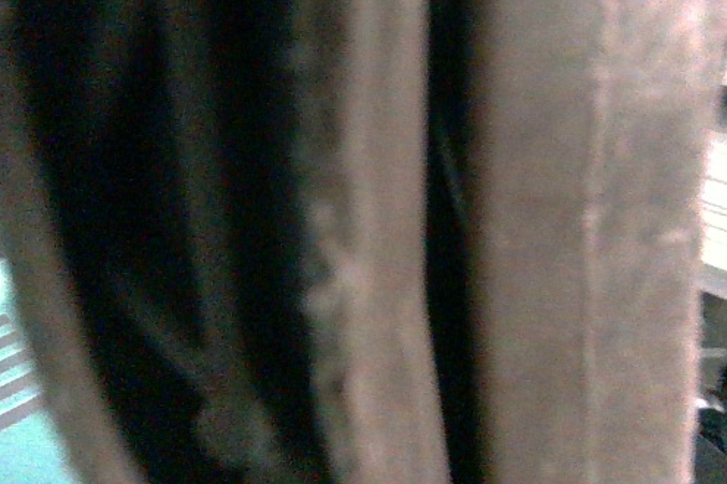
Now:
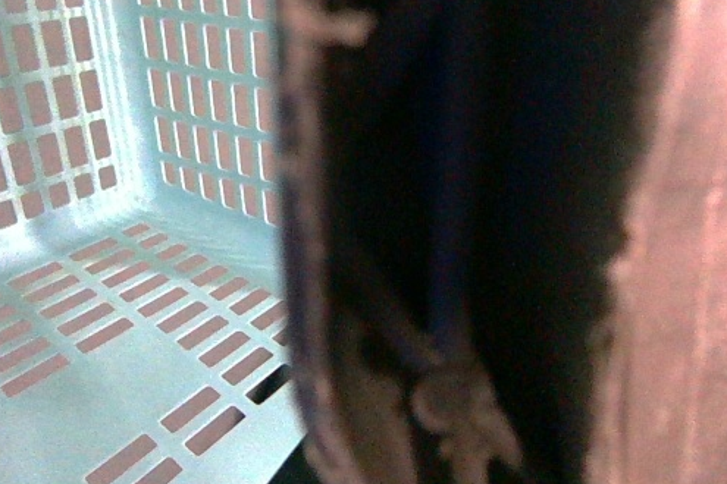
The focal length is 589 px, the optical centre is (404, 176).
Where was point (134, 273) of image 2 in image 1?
out of view
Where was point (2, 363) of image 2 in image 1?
out of view
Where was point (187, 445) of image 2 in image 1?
out of view
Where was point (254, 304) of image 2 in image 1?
out of view
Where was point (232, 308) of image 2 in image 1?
out of view
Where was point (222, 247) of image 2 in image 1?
out of view
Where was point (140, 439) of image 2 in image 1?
out of view
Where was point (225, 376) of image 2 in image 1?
out of view
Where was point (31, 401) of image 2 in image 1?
out of view
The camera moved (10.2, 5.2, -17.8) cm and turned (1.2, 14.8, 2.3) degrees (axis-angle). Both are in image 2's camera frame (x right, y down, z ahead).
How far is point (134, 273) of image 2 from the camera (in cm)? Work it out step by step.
In image 1: out of view, so can't triangulate
Depth: about 29.8 cm
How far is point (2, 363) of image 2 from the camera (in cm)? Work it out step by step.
In image 1: out of view, so can't triangulate
Depth: about 24.5 cm
